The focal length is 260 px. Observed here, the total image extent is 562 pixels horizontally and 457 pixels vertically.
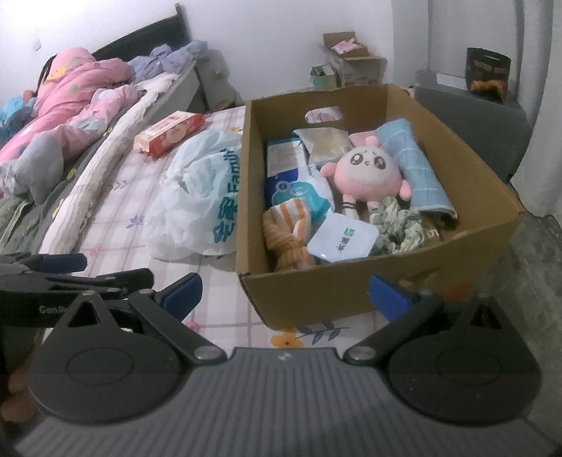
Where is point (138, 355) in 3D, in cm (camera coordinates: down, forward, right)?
(3.3, 4.9, -3.5)

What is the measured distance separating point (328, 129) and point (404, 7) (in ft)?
4.679

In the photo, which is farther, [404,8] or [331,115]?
[404,8]

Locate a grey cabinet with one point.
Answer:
[470,120]

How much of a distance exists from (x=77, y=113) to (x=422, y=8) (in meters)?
2.184

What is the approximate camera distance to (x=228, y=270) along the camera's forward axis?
0.343 metres

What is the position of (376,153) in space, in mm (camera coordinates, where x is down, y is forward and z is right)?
(-86, 346, 127)

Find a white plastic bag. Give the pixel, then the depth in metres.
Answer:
(200, 197), 0.314 metres

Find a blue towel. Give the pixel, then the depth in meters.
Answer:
[414,165], 0.323 meters

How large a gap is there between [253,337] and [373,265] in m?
0.164

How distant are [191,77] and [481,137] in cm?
177.1

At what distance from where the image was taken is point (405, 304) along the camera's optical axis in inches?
3.46

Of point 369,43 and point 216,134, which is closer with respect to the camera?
point 216,134

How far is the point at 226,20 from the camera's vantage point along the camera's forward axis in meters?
1.555

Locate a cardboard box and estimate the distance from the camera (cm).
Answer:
[333, 288], 21.5 cm

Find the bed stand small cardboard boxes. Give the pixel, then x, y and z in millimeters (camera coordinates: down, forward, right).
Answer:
(354, 60), at (-1039, 1500, 461)

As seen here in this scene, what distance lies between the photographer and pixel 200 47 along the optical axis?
1.552 metres

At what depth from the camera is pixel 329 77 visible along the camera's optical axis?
1.683m

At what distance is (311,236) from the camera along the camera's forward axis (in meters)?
0.292

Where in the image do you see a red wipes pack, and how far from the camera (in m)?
(172, 132), 0.618 m

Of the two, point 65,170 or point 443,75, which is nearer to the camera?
point 65,170

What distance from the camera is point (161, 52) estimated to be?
1.495 metres

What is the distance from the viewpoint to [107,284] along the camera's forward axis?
0.131 meters
